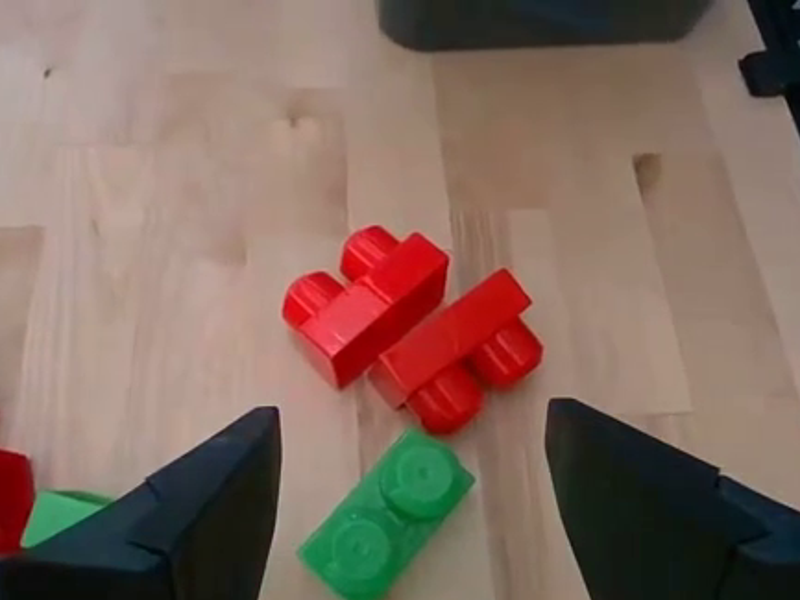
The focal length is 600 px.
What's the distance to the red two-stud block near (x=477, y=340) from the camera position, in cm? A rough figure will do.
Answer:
22 centimetres
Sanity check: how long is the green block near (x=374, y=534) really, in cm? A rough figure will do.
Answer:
6 centimetres
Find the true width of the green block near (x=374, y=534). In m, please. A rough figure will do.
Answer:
0.03 metres
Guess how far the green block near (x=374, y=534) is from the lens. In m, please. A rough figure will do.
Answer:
0.19 metres
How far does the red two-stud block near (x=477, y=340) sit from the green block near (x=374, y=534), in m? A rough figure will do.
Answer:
0.08 metres
